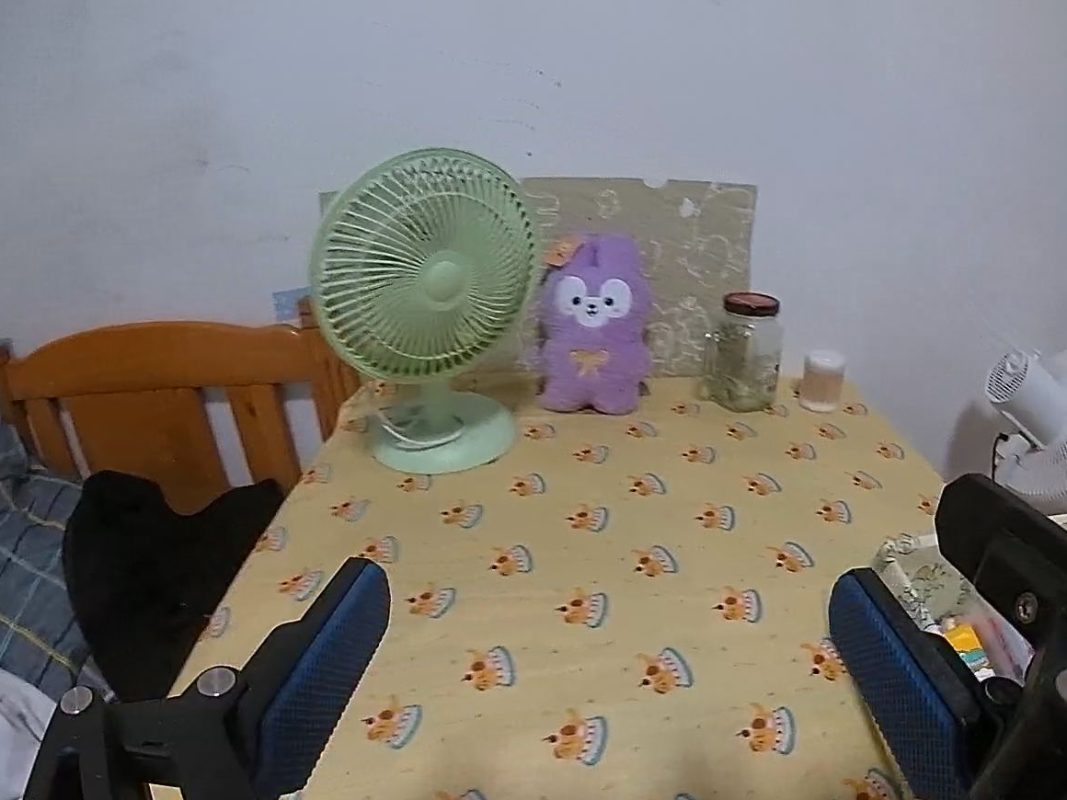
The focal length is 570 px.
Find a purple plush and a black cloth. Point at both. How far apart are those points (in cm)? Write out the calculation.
Purple plush: at (597, 297), depth ≈ 67.8 cm
Black cloth: at (147, 575), depth ≈ 59.9 cm
Offset in the image plane ≈ 75.8 cm
Depth offset = 67.8 - 59.9 = 7.9 cm
Distance = √(offset in the image plane² + depth offset²) = √(75.8² + 7.9²) = 76.2 cm
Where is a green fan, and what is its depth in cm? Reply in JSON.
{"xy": [423, 268], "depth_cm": 44.4}
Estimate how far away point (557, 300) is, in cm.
68.8
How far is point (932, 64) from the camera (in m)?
0.63
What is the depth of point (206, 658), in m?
0.32
